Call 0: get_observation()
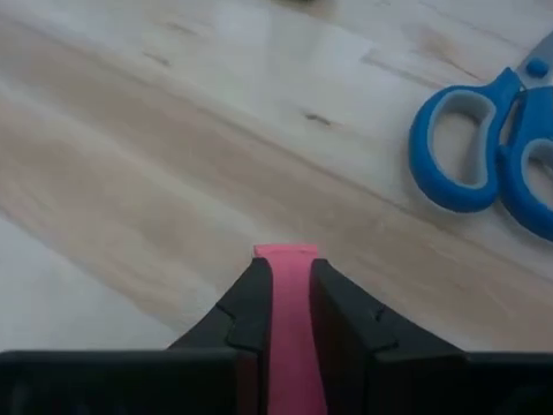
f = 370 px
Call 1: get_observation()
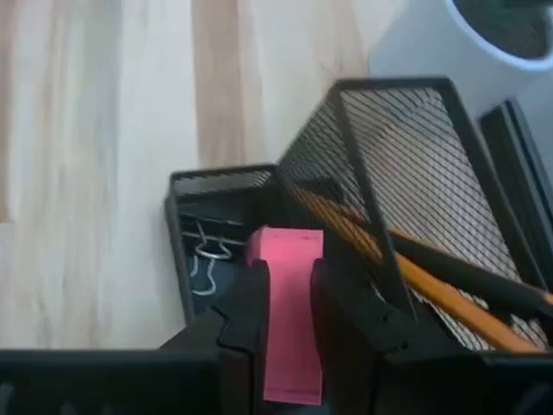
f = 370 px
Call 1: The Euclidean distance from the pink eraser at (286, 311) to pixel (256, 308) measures 2.9 centimetres.
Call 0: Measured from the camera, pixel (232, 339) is 6.1 centimetres away.
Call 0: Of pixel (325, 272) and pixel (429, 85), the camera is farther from pixel (429, 85).
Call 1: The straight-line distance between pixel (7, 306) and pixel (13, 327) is 1.0 centimetres.
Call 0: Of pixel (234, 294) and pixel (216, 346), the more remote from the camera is pixel (234, 294).
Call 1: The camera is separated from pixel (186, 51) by 23.4 centimetres.
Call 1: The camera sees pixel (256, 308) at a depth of 7.4 centimetres.
